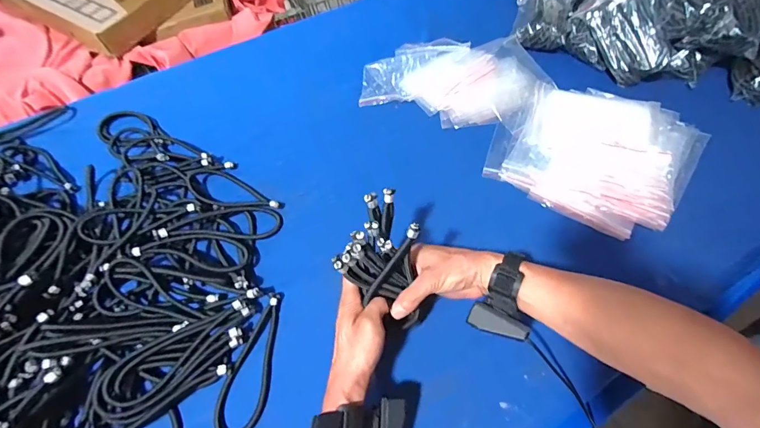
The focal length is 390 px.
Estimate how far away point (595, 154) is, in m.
0.636
